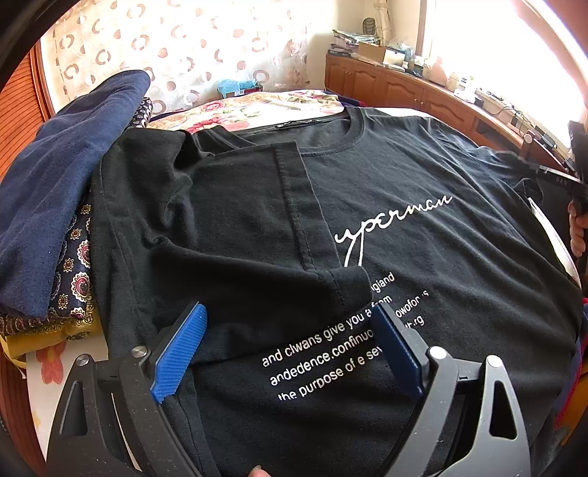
Query: checking depth order, pixel (x=192, y=73) or pixel (x=452, y=350) nearer the camera?
Result: The closer one is pixel (x=452, y=350).
Query: checking depth order, pixel (x=269, y=381) or pixel (x=210, y=99) nearer the camera?
Result: The closer one is pixel (x=269, y=381).
Query: checking depth order, pixel (x=456, y=179) or pixel (x=147, y=340) nearer the camera?
Result: The closer one is pixel (x=147, y=340).
Query: Compute the norm of the vector from pixel (x=192, y=73) to pixel (x=269, y=381).
Result: Approximately 1.964 m.
Query: Please tell me the depth of pixel (x=342, y=154) as seen from the camera.
Result: Roughly 0.207 m from the viewpoint.
